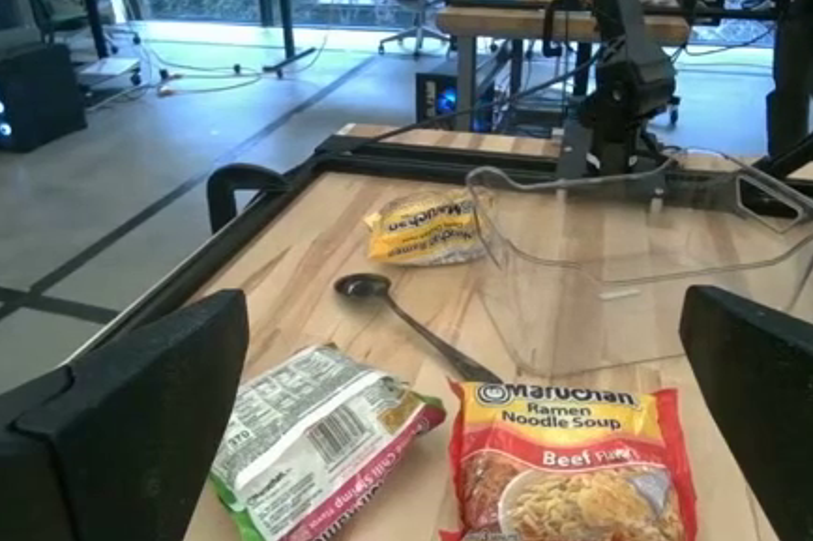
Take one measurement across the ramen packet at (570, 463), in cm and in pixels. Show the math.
True size ≈ 13.5 cm
Edge pixels: (454, 463), (686, 463)
Apparent size = 686 - 454 = 232 px
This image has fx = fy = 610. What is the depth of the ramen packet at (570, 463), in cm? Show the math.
Depth = focal length · true size / apparent size = 610 · 13.5 / 232 = 35.5 cm
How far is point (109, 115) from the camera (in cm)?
379.1
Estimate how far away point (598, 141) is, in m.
0.697
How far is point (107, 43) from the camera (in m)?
4.694
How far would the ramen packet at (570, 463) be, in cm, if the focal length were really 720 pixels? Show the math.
Depth = focal length · true size / apparent size = 720 · 13.5 / 232 = 41.9 cm
